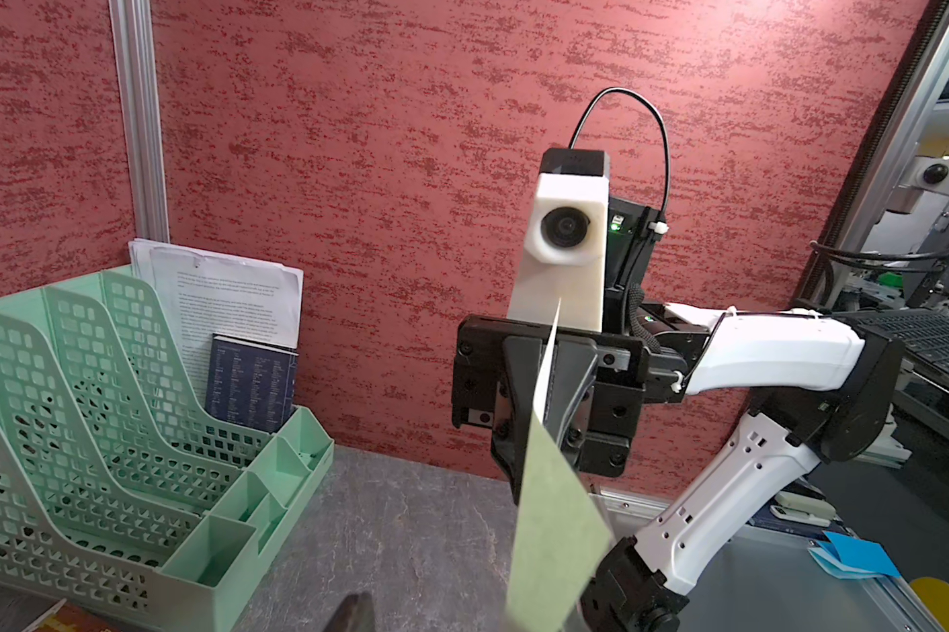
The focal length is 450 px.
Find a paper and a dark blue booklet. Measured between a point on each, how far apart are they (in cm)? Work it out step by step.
Paper: at (232, 295), depth ≈ 69.5 cm
Dark blue booklet: at (250, 368), depth ≈ 70.3 cm
Gap in the image plane ≈ 10.7 cm
Depth gap = 70.3 - 69.5 = 0.8 cm
Straight-line distance = √(gap in the image plane² + depth gap²) = √(10.7² + 0.8²) = 10.7 cm
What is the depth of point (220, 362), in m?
0.70
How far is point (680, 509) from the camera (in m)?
0.49
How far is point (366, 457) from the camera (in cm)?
81.3
